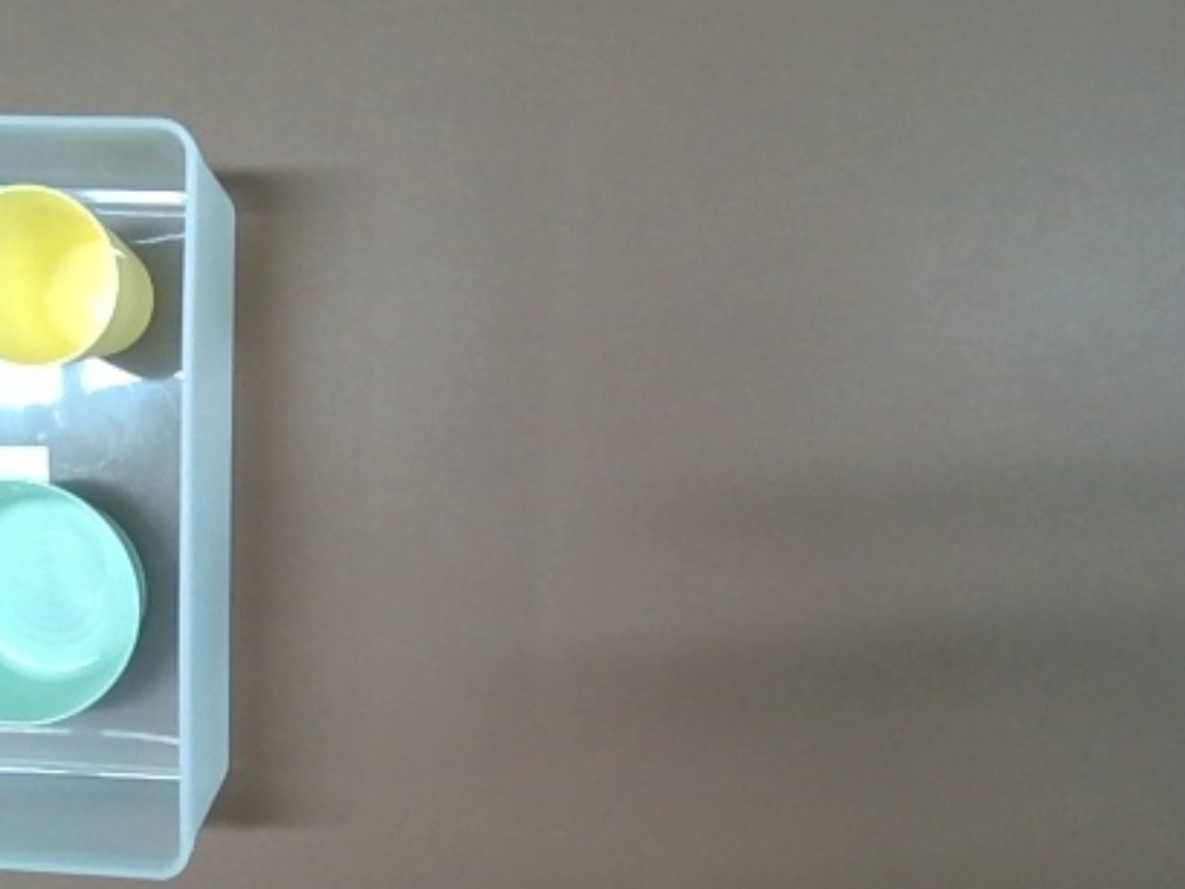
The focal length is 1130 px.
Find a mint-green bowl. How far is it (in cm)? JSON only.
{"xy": [18, 580], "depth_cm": 57.4}
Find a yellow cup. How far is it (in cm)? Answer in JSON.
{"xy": [39, 288], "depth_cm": 53.8}
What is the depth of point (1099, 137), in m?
0.536
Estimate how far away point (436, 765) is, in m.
0.584
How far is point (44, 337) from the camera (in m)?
0.537
